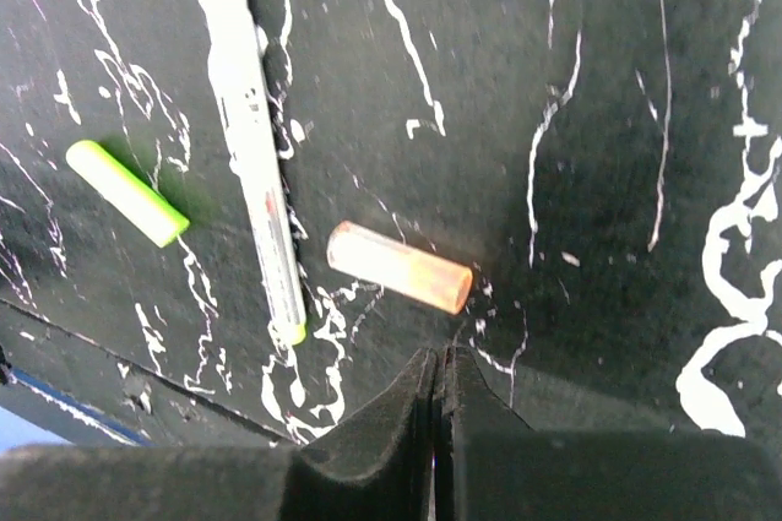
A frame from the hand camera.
Someone behind the camera is looking at the green cap at pixel column 126, row 193. Which way should they turn their head to see the brownish-orange cap at pixel column 398, row 269, left or right?
A) left
B) right
Answer: B
Suppose the brownish-orange cap at pixel column 398, row 269 leans over sideways onto the green cap at pixel column 126, row 193. Which side of the brownish-orange cap at pixel column 398, row 269 should be propped, right or left, camera's view?
A) left
B) right
Answer: A
